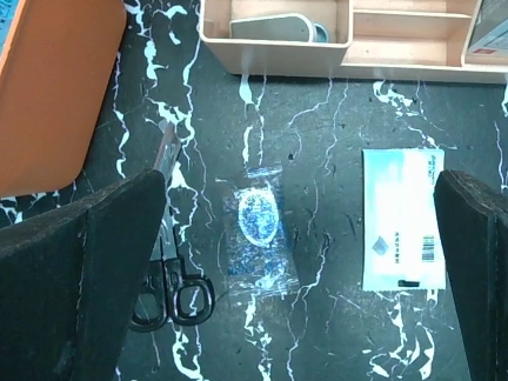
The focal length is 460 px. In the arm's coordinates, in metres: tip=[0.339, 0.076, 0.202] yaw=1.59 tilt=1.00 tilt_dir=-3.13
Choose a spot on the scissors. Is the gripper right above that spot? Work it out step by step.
Scissors: at (167, 285)
Where the gripper would land: (304, 180)
Error right in the picture: about -0.096 m
Error up in the picture: about -0.073 m
Picture right, in the arm's axes = (cos(yaw), sin(yaw)) = (cos(1.59), sin(1.59)) = (-0.019, 1.000)
Picture up, in the arm's axes = (-sin(yaw), cos(yaw)) = (-1.000, -0.019)
Move = error right * picture right + error up * picture up = -0.096 * (-0.019, 1.000) + (-0.073) * (-1.000, -0.019) = (0.075, -0.095) m
Goal = tip + move = (0.339, 0.076) + (0.075, -0.095) = (0.414, -0.019) m
Length of the move = sqrt(0.075^2 + (-0.095)^2) = 0.121 m
Lined up (within 0.02 m)? 0.121 >= 0.02, so no
